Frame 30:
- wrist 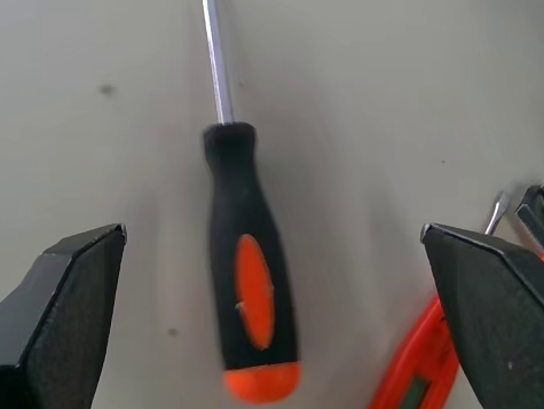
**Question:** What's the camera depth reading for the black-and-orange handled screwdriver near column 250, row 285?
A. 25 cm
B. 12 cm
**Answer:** B.

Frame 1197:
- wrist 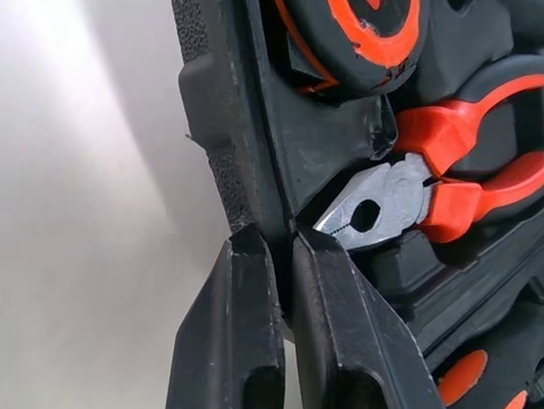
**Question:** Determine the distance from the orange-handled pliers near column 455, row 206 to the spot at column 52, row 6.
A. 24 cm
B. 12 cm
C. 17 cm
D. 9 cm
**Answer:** B.

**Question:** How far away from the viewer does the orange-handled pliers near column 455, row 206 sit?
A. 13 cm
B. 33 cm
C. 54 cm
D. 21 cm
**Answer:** A.

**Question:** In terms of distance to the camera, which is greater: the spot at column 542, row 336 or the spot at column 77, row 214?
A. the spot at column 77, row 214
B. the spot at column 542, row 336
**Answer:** B.

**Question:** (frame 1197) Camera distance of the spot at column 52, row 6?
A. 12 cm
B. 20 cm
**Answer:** A.

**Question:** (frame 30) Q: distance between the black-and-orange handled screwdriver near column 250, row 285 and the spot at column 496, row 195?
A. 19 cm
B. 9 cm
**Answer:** B.

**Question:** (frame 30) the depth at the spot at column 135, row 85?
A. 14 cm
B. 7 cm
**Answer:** A.

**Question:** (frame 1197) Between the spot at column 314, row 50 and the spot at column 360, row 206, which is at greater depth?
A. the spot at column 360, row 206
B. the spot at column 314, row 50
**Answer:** A.

